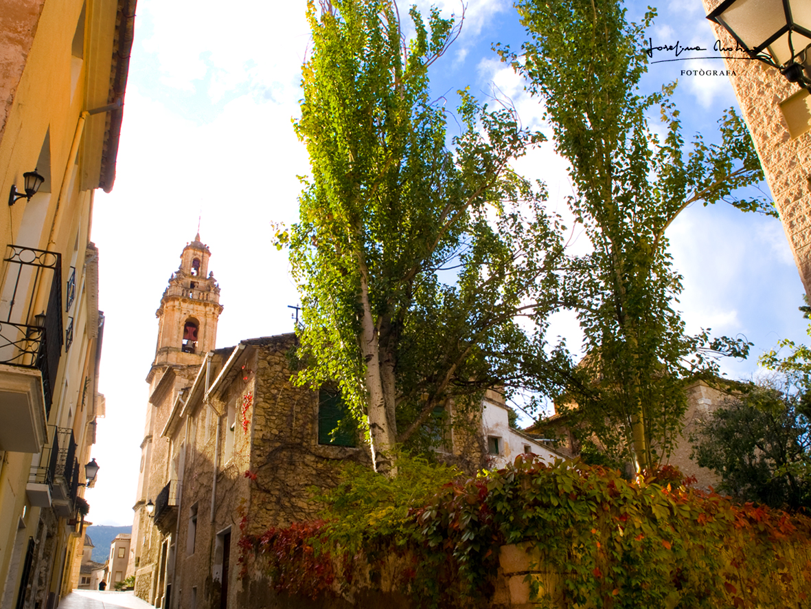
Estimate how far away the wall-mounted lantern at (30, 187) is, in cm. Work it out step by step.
Opposite edges: (39, 174), (8, 205)
Actual size ≈ 35.5 cm
Apparent size = sqrt((39 - 8)^2 + (205 - 174)^2) = 44 px
Focal length ≈ 590 px
Distance = focal length * actual size / apparent size = 590 * 35.5 / 44 = 476.0 cm
